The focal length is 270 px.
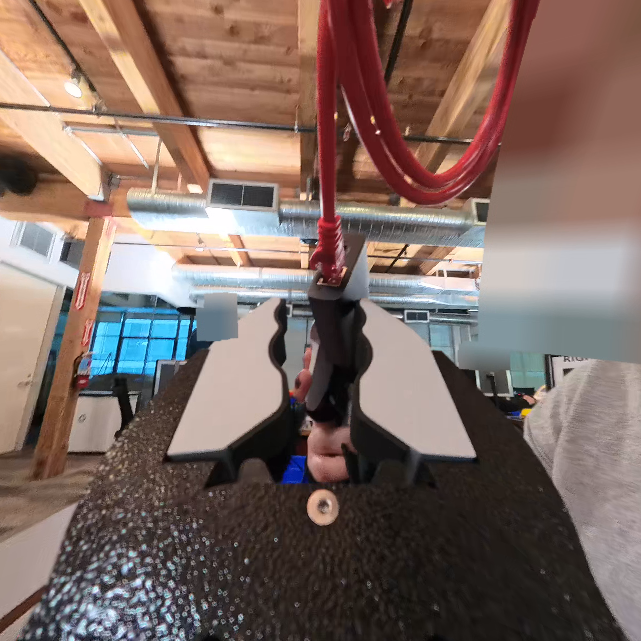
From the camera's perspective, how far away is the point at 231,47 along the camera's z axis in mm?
2043

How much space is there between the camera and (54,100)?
2.460 meters

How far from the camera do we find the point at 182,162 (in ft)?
8.706

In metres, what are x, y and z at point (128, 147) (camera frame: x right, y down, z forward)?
(-2.099, -1.888, 2.933)

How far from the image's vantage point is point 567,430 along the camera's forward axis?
0.250m

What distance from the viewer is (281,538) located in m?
0.045

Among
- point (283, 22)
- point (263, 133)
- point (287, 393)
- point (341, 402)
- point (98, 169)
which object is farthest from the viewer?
point (98, 169)

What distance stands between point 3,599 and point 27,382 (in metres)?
5.117

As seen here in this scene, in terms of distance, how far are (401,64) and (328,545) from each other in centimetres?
303.0

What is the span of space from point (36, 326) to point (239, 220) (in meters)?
3.602

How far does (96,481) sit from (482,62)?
277.9cm

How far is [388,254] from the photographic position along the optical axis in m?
4.951

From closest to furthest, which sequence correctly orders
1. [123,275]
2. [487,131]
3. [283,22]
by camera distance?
[487,131] < [283,22] < [123,275]

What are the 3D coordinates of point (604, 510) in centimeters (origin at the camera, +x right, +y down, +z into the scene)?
(21.5, 14.4, 20.4)

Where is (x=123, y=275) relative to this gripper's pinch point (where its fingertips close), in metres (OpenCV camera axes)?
(-3.314, -0.750, 4.369)

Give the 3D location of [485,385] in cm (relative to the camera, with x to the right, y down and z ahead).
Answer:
(138.1, 54.7, 225.4)

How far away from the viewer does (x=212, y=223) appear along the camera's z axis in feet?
9.328

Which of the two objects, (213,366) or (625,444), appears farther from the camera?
(625,444)

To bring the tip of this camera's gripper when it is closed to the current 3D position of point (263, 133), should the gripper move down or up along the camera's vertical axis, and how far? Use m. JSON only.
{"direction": "up", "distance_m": 1.893}

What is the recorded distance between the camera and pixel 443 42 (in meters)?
2.006

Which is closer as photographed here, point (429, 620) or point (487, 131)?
point (429, 620)

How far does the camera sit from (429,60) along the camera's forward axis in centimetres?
211.4

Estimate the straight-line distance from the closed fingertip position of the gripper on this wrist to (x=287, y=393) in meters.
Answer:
0.074

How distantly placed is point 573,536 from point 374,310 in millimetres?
82

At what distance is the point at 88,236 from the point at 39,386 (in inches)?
98.44

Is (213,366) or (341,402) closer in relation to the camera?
(213,366)

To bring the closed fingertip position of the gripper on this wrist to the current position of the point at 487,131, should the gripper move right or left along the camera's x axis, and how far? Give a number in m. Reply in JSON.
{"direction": "right", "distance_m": 0.064}
